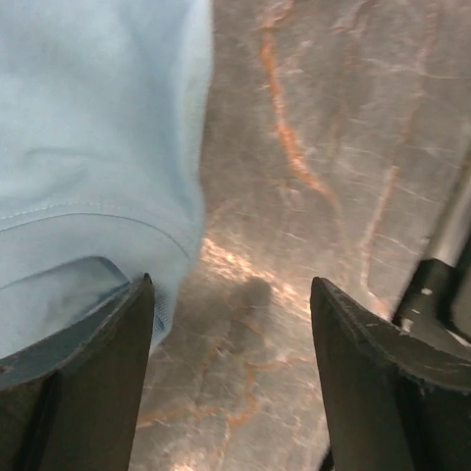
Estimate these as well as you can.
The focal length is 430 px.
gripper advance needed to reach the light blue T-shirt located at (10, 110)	0.057 m
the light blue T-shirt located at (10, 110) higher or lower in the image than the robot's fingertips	higher
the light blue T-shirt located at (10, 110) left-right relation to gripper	left
